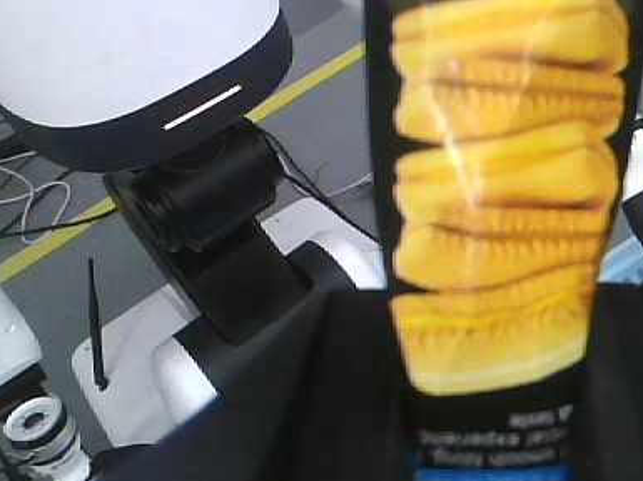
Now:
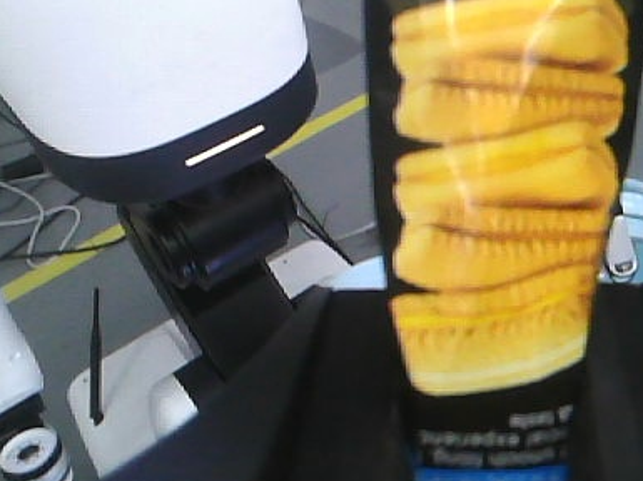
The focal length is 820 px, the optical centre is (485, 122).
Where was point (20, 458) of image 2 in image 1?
[26, 426]
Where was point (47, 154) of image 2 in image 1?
[21, 128]
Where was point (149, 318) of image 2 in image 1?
[146, 284]
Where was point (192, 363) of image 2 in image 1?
[192, 324]
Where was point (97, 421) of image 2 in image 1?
[103, 386]
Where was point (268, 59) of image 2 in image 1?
[238, 19]
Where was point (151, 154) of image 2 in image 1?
[125, 120]
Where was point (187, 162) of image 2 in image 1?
[165, 127]
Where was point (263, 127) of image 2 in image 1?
[239, 87]
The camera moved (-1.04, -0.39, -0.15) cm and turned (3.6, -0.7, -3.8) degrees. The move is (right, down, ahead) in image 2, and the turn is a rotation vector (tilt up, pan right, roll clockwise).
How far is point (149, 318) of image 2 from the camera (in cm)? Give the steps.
Same point in image 1: (146, 284)
Lens distortion: small
With the camera's turn undone = (146, 284) rotated by (-3.6, 0.7, 3.8) degrees = (141, 314)
Shift in x = 141 − 149 = -8 px, too small to triangulate
Depth ≈ 169.6 cm
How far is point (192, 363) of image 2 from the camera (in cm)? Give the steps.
Same point in image 1: (192, 324)
Lens distortion: small
With the camera's turn undone = (192, 324) rotated by (-3.6, 0.7, 3.8) degrees = (184, 359)
Shift in x = 184 − 192 = -8 px, too small to triangulate
Depth ≈ 103.9 cm
